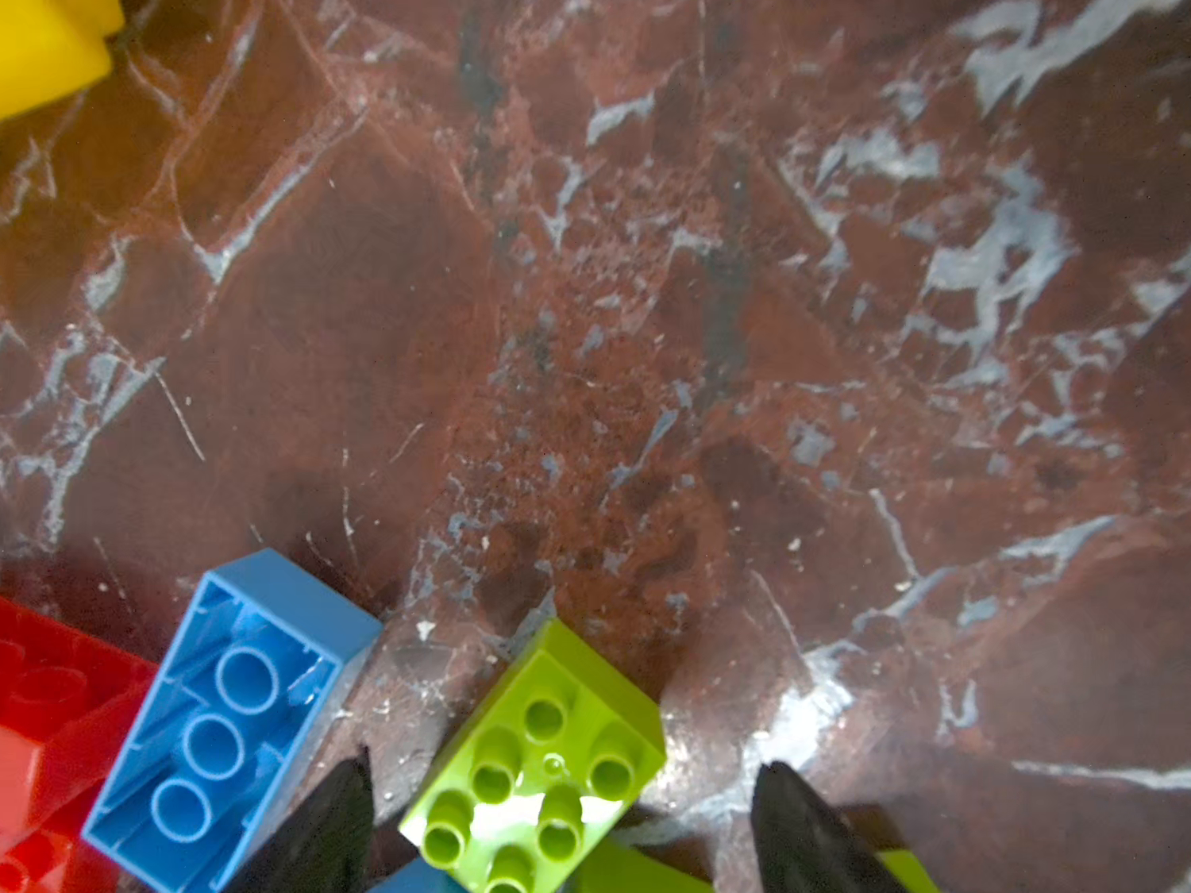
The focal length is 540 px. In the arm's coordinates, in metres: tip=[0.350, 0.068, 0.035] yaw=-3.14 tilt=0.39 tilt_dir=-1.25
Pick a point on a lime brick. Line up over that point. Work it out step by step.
Lime brick: pixel (539, 741)
Going straight down, the gripper lands at: (563, 763)
Gap right in the picture ≈ -0.005 m
Gap up in the picture ≈ 0.005 m
Picture right, in the arm's axes = (cos(yaw), sin(yaw)) = (cos(-3.14), sin(-3.14)) = (-1.000, -0.002)
Picture up, in the arm's axes = (-sin(yaw), cos(yaw)) = (0.002, -1.000)
Move = gap right × picture right + gap up × picture up = -0.005 × (-1.000, -0.002) + 0.005 × (0.002, -1.000) = (0.005, -0.005) m
Target = tip + move = (0.350, 0.068) + (0.005, -0.005) = (0.355, 0.063) m
Length of the move = √(0.005² + (-0.005)²) = 0.007 m
Lined up already (within 0.02 m)? 0.007 < 0.02, so yes
